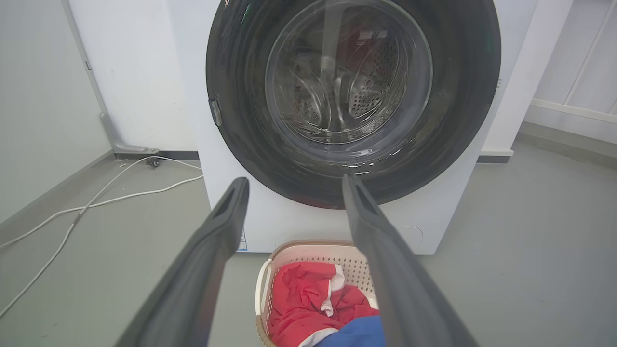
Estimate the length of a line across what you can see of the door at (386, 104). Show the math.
True span ≈ 48.6 cm
Edges: (209, 104), (489, 104)
Span in pixels = 489 - 209 = 280 px
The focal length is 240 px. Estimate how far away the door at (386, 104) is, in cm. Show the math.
Depth = focal length × true span / span in pixels = 240 × 48.6 / 280 = 41.7 cm
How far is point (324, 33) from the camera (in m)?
0.417
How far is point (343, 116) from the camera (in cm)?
51.3
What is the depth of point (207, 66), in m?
0.392
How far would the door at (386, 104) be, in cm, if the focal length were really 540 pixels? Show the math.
Depth = focal length × true span / span in pixels = 540 × 48.6 / 280 = 93.7 cm
